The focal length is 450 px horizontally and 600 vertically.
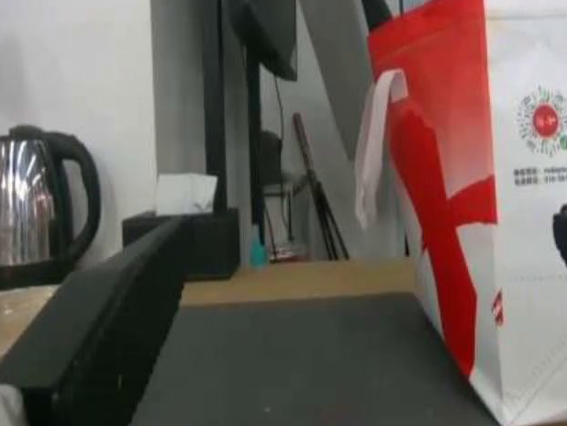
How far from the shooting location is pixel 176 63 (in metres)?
1.047

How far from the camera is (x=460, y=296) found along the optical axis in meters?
0.370

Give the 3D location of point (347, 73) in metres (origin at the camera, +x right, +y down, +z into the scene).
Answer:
(0.266, -0.434, 1.820)

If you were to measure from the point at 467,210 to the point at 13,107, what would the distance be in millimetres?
955

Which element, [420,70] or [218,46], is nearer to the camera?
[420,70]

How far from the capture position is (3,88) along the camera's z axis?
97.5 cm

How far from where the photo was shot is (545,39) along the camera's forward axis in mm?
330

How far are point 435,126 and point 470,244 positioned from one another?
0.082 m

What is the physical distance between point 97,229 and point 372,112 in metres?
0.688

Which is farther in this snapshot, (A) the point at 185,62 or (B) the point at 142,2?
(A) the point at 185,62

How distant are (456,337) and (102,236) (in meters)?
0.805

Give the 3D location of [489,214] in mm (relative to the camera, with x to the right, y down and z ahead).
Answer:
(163, 1, 338)

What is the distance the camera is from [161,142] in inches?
38.50

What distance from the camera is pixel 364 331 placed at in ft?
1.844

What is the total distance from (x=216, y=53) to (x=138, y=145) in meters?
0.220

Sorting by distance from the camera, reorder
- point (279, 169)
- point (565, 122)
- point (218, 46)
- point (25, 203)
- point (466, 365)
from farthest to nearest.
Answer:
point (279, 169) → point (218, 46) → point (25, 203) → point (466, 365) → point (565, 122)

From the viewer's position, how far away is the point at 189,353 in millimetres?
547

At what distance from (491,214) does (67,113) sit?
88.9 centimetres

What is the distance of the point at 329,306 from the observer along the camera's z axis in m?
0.670

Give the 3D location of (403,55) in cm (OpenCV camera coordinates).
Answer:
(11.0, -10.9, 39.6)

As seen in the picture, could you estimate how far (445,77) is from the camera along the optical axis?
0.363m

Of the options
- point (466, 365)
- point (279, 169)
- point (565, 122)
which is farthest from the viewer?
point (279, 169)

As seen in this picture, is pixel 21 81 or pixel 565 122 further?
pixel 21 81
